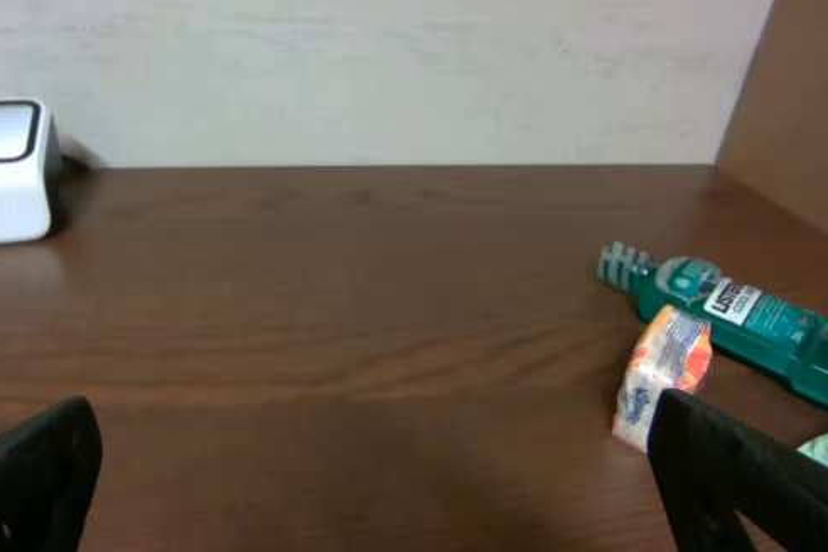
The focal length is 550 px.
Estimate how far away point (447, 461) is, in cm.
29.2
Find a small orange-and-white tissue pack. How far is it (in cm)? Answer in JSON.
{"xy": [670, 355], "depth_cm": 29.8}
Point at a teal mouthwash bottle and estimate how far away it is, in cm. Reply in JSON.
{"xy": [820, 351], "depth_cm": 33.4}
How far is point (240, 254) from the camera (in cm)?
45.5
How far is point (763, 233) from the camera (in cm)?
53.6
